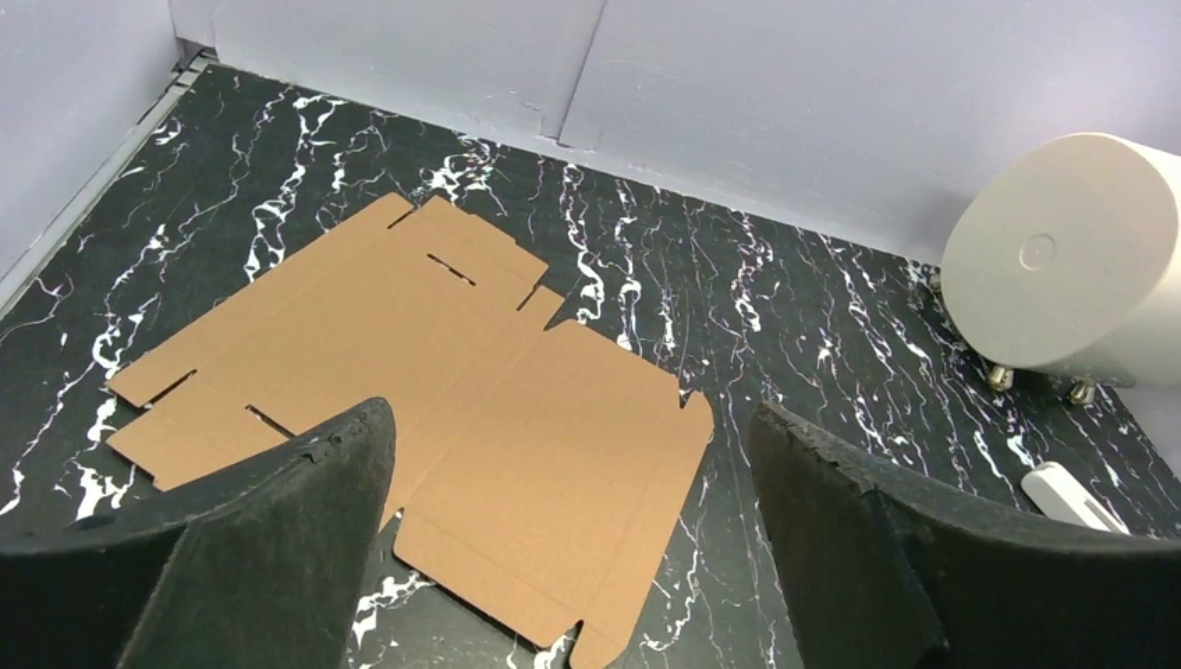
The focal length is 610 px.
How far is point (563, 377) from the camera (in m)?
0.486
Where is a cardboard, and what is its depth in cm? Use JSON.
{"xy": [552, 439], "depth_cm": 44.5}
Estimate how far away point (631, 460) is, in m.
0.454
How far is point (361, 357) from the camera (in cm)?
43.7
